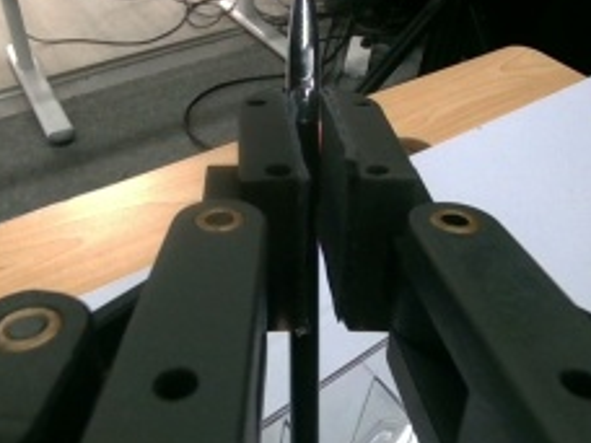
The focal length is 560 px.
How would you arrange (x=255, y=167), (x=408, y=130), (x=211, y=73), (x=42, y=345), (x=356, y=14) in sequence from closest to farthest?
1. (x=42, y=345)
2. (x=255, y=167)
3. (x=408, y=130)
4. (x=211, y=73)
5. (x=356, y=14)

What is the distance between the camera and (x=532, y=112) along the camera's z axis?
48.2 cm

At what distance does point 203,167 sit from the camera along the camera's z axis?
1.414ft

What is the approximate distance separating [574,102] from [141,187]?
0.377 m

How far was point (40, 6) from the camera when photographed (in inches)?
75.32

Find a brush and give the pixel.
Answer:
(301, 34)

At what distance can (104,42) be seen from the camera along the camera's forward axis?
1776mm

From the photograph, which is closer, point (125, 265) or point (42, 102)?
point (125, 265)

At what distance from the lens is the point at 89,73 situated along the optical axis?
164.5cm

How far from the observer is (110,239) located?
0.372 metres

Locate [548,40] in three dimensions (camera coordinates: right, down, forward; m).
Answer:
(0.620, -0.447, 1.380)

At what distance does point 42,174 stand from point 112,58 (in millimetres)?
560

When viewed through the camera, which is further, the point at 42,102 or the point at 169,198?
the point at 42,102

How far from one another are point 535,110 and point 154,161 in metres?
1.065

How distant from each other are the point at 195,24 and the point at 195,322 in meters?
2.002

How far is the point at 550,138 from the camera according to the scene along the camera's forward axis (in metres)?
0.456

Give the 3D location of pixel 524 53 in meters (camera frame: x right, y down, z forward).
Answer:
(0.244, -0.180, 0.598)

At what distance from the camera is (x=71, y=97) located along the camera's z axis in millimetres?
1547
